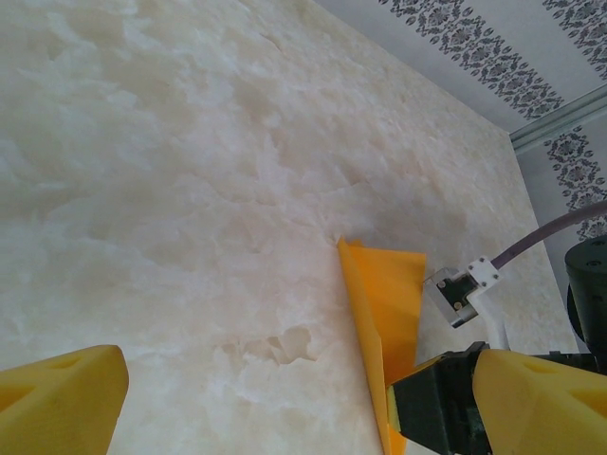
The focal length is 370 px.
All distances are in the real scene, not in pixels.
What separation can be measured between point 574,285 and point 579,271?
0.01 meters

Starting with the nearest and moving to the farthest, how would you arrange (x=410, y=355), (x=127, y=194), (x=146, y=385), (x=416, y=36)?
(x=146, y=385)
(x=127, y=194)
(x=410, y=355)
(x=416, y=36)

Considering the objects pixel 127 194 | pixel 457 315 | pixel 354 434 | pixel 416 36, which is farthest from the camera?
pixel 416 36

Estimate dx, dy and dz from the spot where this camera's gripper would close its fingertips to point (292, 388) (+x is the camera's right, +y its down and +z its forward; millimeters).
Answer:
(-4, 80, 176)

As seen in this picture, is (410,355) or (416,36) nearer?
(410,355)

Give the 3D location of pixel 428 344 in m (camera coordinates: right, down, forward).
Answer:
(0.134, 0.117, 0.380)

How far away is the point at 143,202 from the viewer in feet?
0.82

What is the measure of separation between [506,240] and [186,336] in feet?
1.75

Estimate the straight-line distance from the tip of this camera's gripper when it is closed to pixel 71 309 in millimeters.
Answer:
167

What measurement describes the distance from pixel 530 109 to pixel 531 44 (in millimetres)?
181

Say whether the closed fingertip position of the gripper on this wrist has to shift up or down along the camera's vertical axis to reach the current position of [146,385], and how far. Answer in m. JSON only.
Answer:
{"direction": "down", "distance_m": 0.055}

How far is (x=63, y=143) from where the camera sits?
0.23 meters

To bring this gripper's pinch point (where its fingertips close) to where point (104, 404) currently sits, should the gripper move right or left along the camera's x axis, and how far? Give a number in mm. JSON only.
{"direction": "left", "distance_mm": 45}

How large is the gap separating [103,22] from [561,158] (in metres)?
0.84

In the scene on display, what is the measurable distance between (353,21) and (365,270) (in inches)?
15.24

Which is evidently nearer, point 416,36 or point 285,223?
point 285,223

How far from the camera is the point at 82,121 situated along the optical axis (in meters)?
0.24

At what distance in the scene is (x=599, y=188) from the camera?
2.271 ft

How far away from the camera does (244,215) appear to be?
0.972 feet

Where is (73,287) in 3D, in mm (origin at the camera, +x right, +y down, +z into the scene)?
(-126, 32, 208)

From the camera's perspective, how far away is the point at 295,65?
0.41 m

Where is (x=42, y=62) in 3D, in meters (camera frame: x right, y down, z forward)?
(-0.166, -0.110, 0.241)

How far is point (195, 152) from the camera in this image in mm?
289

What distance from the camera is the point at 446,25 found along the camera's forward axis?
1.828ft

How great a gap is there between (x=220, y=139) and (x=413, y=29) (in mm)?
415

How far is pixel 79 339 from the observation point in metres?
0.20

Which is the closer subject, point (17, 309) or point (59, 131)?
point (17, 309)
